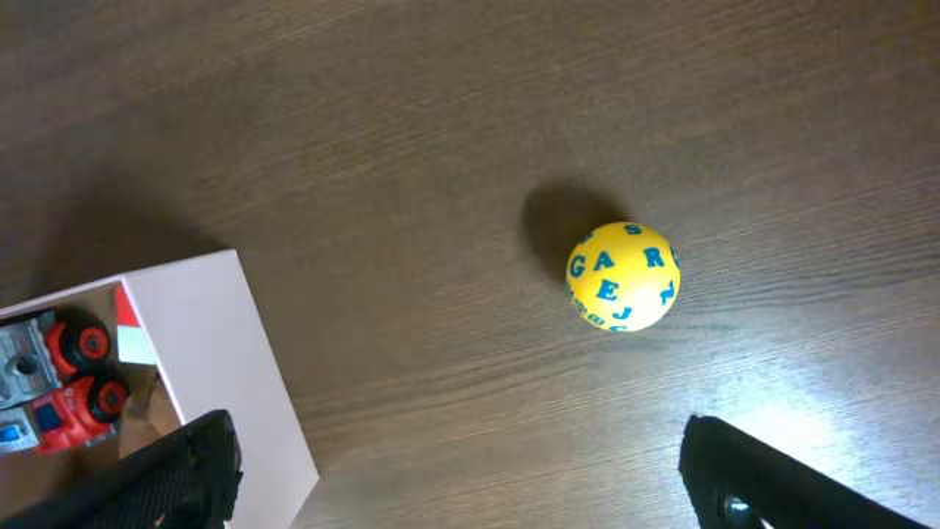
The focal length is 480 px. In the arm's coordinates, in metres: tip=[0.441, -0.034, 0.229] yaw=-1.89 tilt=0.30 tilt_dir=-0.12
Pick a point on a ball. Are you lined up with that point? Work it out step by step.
Ball: pixel (624, 278)
Spot straight below the gripper: (488, 269)
Offset right in the picture ~ 0.076 m
Offset up in the picture ~ 0.005 m
Picture right, in the arm's axes = (cos(yaw), sin(yaw)) = (cos(-1.89), sin(-1.89)) = (-0.314, -0.949)
Picture up, in the arm's axes = (-sin(yaw), cos(yaw)) = (0.949, -0.314)
Move = offset right * picture right + offset up * picture up = 0.076 * (-0.314, -0.949) + 0.005 * (0.949, -0.314) = (-0.019, -0.074) m
New position = tip + move = (0.441, -0.034) + (-0.019, -0.074) = (0.422, -0.108) m
Length of the move = sqrt((-0.019)**2 + (-0.074)**2) = 0.076 m
Lined up (within 0.02 m)? 0.076 >= 0.02, so no
